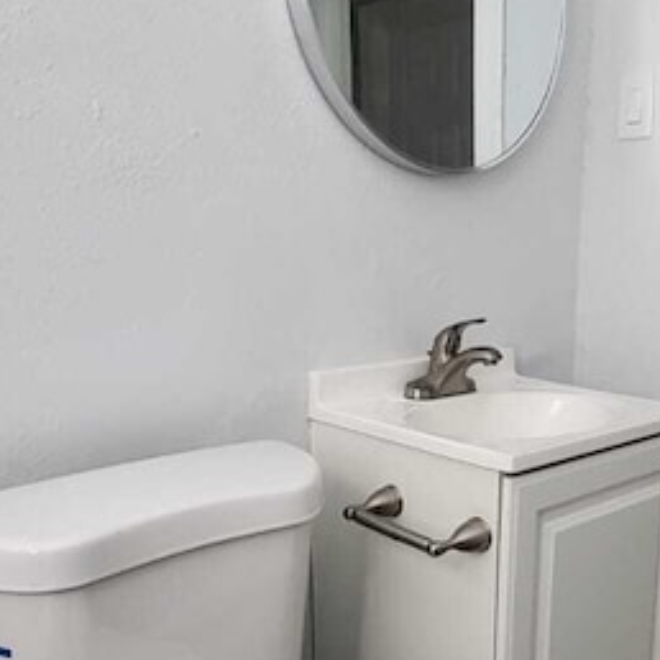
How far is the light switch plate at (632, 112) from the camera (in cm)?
154.6
